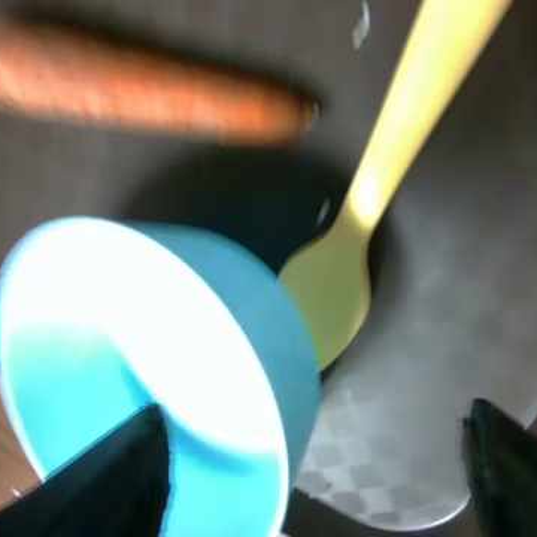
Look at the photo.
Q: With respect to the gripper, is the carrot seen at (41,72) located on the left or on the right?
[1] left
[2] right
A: 1
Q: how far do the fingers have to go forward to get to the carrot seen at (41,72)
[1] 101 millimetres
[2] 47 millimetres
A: 1
